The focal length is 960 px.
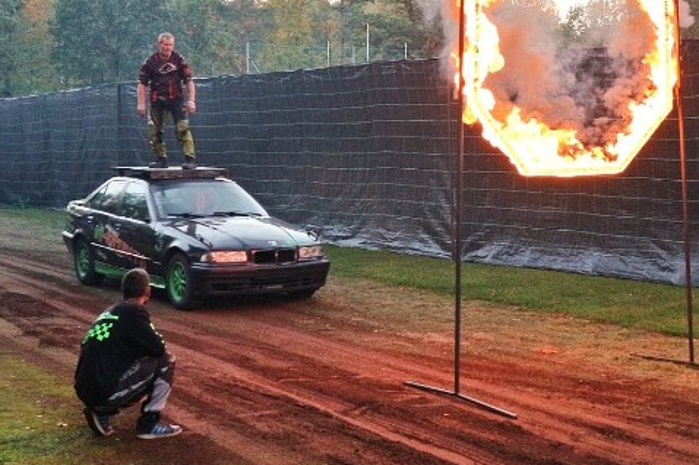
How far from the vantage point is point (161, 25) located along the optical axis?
6709cm

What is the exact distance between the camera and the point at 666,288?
41.7ft

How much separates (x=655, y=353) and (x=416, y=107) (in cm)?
841

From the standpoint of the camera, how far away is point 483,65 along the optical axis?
10.2m

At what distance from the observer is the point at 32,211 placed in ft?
91.7

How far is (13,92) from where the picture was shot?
66292mm

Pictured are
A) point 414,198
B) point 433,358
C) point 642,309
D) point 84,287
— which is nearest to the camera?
point 433,358

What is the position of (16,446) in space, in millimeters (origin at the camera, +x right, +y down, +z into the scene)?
(-2188, 1410, 6673)

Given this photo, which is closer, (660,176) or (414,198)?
(660,176)

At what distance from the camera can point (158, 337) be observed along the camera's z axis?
710 centimetres

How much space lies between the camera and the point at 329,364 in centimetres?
895

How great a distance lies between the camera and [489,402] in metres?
7.49

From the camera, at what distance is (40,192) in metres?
29.0

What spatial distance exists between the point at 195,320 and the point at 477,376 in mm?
4239

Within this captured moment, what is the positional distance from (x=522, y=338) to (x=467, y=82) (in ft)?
9.53

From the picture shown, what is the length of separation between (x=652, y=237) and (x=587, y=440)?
7435 mm

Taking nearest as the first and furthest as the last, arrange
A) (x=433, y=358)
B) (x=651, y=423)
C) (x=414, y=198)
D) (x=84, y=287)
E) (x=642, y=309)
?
(x=651, y=423), (x=433, y=358), (x=642, y=309), (x=84, y=287), (x=414, y=198)

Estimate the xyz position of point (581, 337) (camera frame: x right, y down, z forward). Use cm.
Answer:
(246, 111, 1003)

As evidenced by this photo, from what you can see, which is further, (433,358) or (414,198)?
(414,198)

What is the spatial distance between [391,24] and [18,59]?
38185 mm

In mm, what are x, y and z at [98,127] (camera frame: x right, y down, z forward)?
(-6615, -2796, 25967)

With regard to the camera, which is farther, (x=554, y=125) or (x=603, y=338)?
(x=554, y=125)

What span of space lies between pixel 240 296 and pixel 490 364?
437 cm
